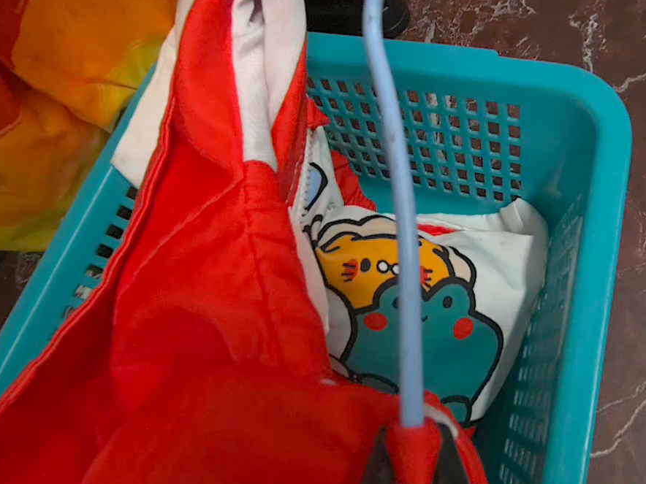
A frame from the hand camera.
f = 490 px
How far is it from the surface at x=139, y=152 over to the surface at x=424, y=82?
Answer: Around 14.6cm.
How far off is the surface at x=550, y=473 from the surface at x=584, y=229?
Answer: Roughly 7.8cm in a straight line.
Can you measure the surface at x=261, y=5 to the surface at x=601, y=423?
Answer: Just about 24.7cm.
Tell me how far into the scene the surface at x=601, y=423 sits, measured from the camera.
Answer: The surface at x=601, y=423 sits about 24.5cm away.
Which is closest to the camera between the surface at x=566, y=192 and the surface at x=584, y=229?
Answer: the surface at x=584, y=229
